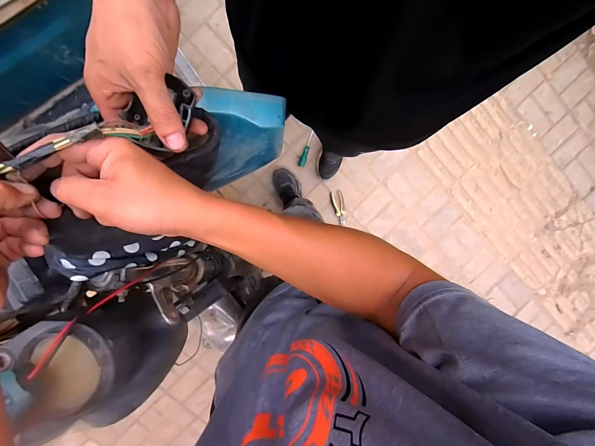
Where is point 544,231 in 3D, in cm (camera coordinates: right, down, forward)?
(113.5, 3.8, 130.0)

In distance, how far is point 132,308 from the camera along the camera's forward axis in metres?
0.40

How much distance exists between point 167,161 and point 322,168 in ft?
3.13

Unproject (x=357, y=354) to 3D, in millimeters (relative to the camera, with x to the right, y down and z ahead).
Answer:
(56, 122, 263)

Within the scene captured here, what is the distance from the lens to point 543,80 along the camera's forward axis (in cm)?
121.9

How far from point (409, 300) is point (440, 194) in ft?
3.81

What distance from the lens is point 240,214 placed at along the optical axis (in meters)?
0.24

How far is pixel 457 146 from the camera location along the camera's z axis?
4.113 ft

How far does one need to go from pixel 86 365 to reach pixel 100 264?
0.356 feet

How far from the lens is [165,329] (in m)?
0.41

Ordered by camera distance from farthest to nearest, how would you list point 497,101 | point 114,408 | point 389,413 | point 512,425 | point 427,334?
point 497,101 > point 114,408 > point 427,334 > point 389,413 > point 512,425

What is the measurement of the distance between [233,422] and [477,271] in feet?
4.56

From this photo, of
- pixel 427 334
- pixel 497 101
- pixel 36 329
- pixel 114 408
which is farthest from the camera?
pixel 497 101

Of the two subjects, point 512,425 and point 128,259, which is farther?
point 128,259

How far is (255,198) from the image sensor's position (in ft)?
4.04

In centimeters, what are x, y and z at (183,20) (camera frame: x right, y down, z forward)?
(-45.4, -80.2, 112.2)

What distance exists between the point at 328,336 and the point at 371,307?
6.2 cm

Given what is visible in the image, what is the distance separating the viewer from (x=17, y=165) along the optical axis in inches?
7.65

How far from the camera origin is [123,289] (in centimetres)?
35.5

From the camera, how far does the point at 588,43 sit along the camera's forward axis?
1.22 meters

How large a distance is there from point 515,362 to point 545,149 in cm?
151.1

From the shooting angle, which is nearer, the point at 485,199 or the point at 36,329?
the point at 36,329

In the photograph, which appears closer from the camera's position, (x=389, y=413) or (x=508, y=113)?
(x=389, y=413)
